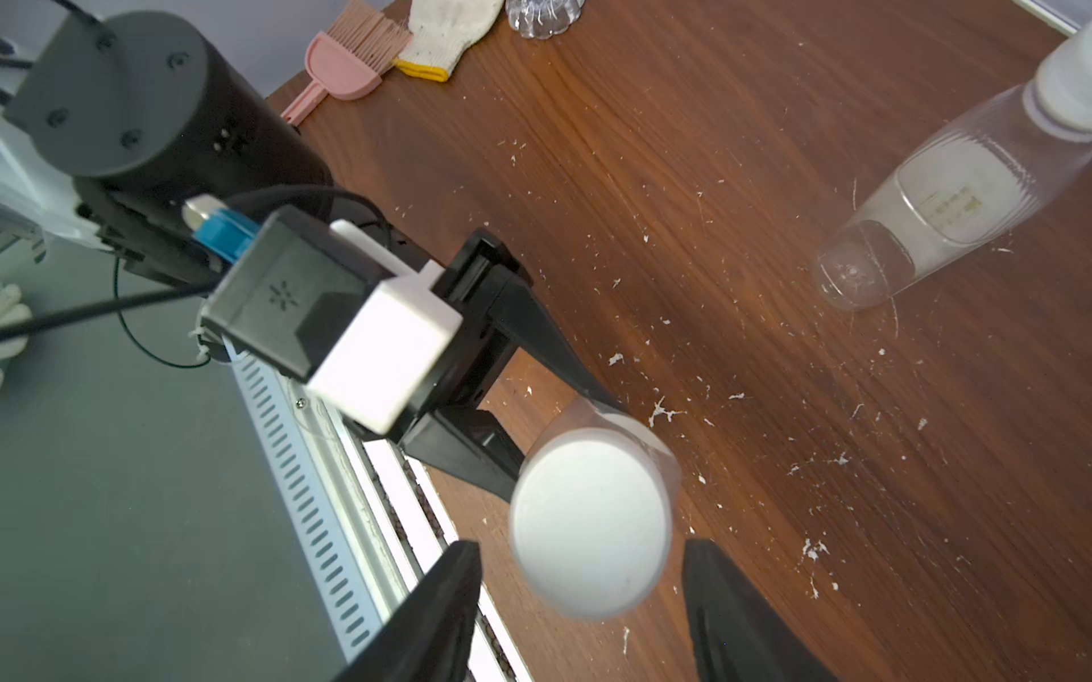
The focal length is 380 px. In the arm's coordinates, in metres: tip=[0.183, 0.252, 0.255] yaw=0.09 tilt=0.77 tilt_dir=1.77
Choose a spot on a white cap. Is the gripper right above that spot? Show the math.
White cap: at (589, 517)
Spot straight below the gripper: (567, 561)
Error right in the picture ~ 0.006 m
Error up in the picture ~ 0.011 m
Picture right, in the arm's axes = (cos(yaw), sin(yaw)) = (cos(0.09), sin(0.09)) = (0.996, 0.090)
Picture up, in the arm's axes = (-sin(yaw), cos(yaw)) = (-0.090, 0.996)
Move = error right * picture right + error up * picture up = 0.006 * (0.996, 0.090) + 0.011 * (-0.090, 0.996) = (0.005, 0.011) m
Target = tip + move = (0.183, 0.252) + (0.005, 0.011) = (0.188, 0.263) m
Distance to move = sqrt(0.005**2 + 0.011**2) = 0.012 m
Lined up (within 0.02 m)? 0.012 < 0.02, so yes
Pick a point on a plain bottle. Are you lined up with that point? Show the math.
Plain bottle: at (1002, 159)
Spot straight below the gripper: (567, 561)
Error right in the picture ~ 0.198 m
Error up in the picture ~ 0.154 m
Picture right, in the arm's axes = (cos(yaw), sin(yaw)) = (cos(0.09), sin(0.09)) = (0.996, 0.090)
Picture up, in the arm's axes = (-sin(yaw), cos(yaw)) = (-0.090, 0.996)
Move = error right * picture right + error up * picture up = 0.198 * (0.996, 0.090) + 0.154 * (-0.090, 0.996) = (0.183, 0.171) m
Target = tip + move = (0.183, 0.252) + (0.183, 0.171) = (0.366, 0.423) m
Distance to move = sqrt(0.183**2 + 0.171**2) = 0.250 m
Lined up (within 0.02 m)? 0.250 >= 0.02, so no
